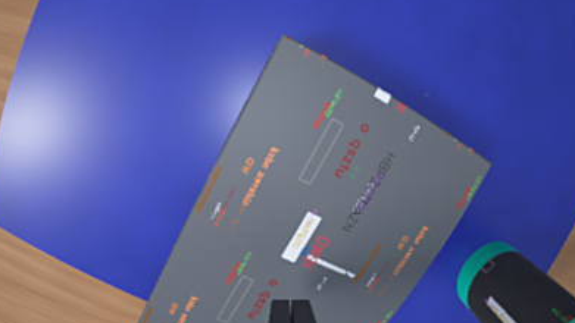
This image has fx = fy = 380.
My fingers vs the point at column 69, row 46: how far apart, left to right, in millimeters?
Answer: left by 117 mm
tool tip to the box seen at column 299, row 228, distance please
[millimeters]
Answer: approximately 38 mm
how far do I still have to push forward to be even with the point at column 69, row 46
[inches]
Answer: approximately 2.4 in
